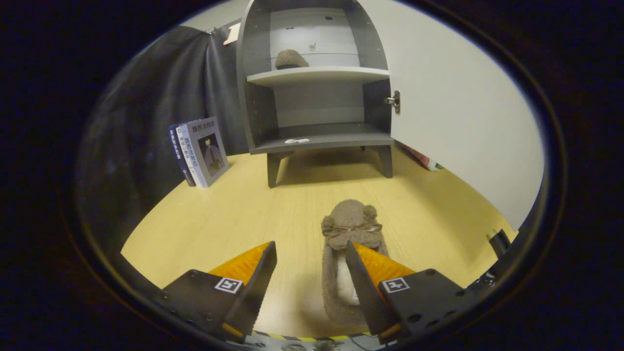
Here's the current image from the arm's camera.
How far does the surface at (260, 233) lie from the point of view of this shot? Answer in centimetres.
Around 26.3 centimetres.
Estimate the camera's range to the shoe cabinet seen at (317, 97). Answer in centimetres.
Around 51.8 centimetres.
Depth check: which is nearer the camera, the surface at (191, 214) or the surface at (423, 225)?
The surface at (423, 225).
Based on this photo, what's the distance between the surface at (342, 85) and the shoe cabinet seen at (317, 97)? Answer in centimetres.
Around 11.3 centimetres.
